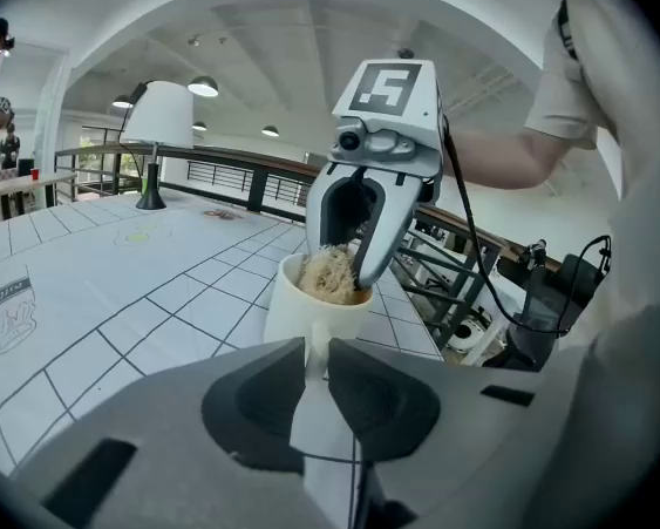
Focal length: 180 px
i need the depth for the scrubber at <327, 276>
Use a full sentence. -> The distance from the camera to the scrubber at <327, 276> comes out to 0.129 m.
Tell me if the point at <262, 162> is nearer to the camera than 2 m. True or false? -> True.
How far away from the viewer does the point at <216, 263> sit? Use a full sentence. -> The point at <216, 263> is at a depth of 0.270 m.
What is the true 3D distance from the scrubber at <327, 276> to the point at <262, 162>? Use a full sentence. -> The Euclidean distance from the scrubber at <327, 276> to the point at <262, 162> measures 0.780 m.
